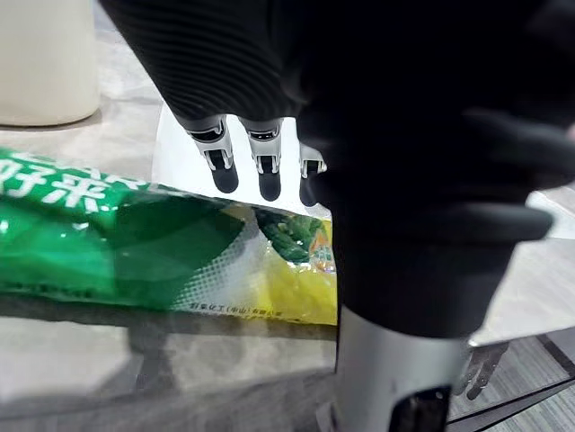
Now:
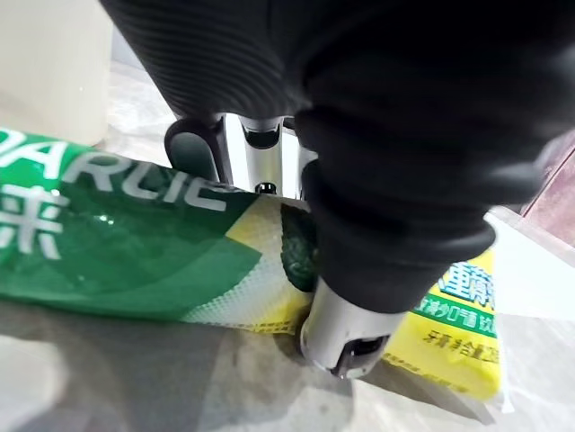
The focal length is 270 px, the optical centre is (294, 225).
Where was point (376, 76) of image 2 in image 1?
on the gripper
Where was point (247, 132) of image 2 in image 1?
on the gripper
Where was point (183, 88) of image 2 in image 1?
on the gripper
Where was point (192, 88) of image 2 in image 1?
on the gripper
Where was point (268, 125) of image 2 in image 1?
on the gripper
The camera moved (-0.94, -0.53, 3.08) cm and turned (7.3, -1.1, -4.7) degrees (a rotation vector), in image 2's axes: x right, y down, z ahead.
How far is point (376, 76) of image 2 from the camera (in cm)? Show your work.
Same point in image 1: it moves with the camera, so can't triangulate
Depth: about 4.8 cm
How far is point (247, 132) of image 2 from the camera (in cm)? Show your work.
Same point in image 1: it moves with the camera, so can't triangulate
Depth: about 12.1 cm
